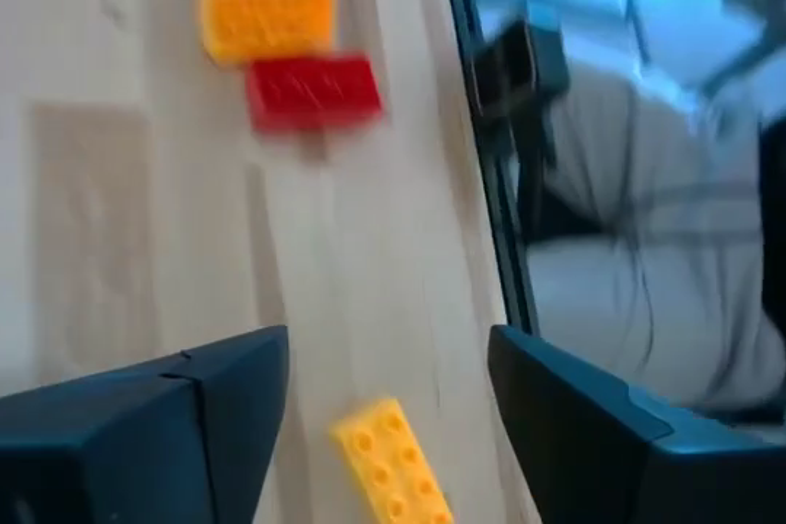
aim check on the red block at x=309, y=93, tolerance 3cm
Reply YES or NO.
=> NO.
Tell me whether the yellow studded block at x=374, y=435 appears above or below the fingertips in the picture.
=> Below.
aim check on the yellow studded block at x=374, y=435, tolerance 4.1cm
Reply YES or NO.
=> NO.
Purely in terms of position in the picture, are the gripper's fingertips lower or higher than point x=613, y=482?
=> Higher.
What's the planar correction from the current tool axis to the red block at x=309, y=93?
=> 0.030m left; 0.056m up.
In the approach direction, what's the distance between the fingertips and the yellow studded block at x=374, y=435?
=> 0.071m.
